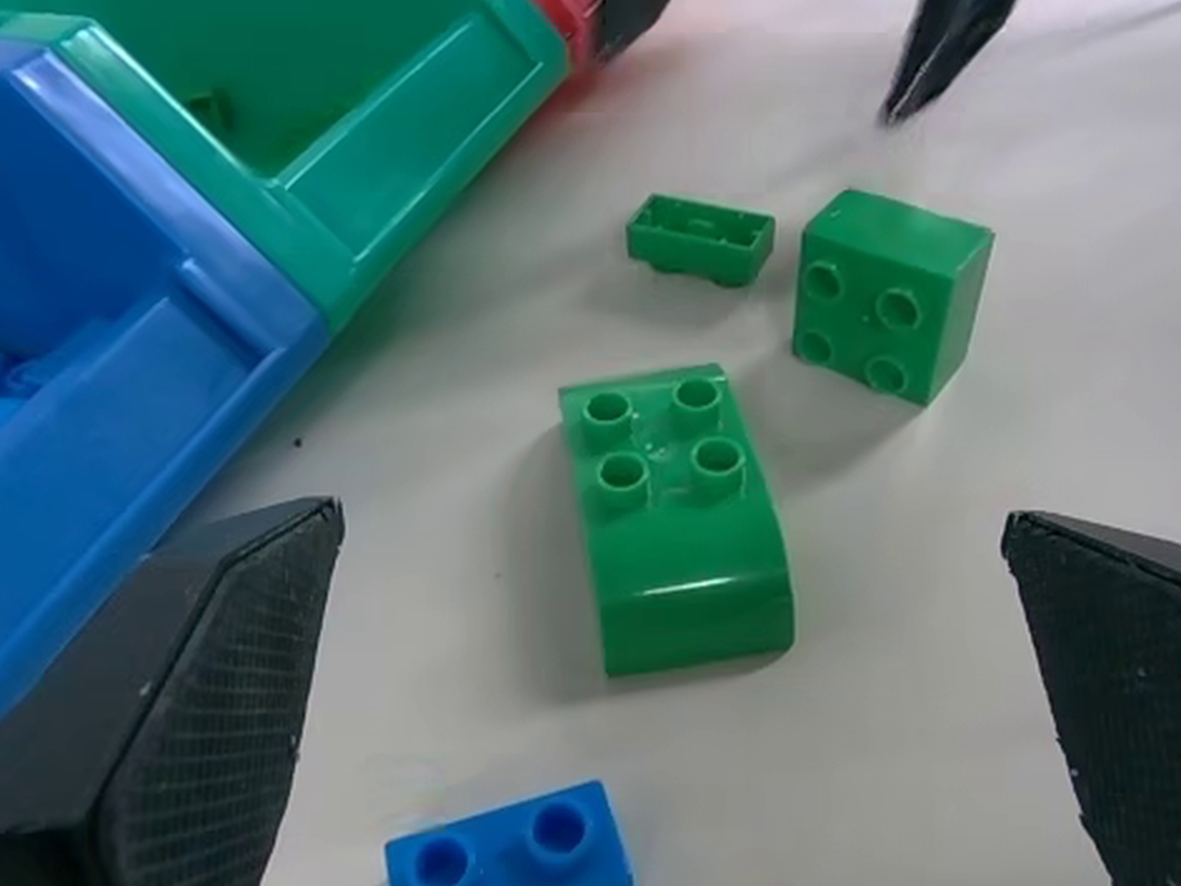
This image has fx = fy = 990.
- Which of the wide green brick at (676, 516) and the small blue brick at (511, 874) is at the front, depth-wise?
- the small blue brick
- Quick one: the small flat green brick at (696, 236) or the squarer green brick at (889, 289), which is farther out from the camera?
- the small flat green brick
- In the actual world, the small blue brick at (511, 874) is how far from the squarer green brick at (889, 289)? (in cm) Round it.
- 13 centimetres
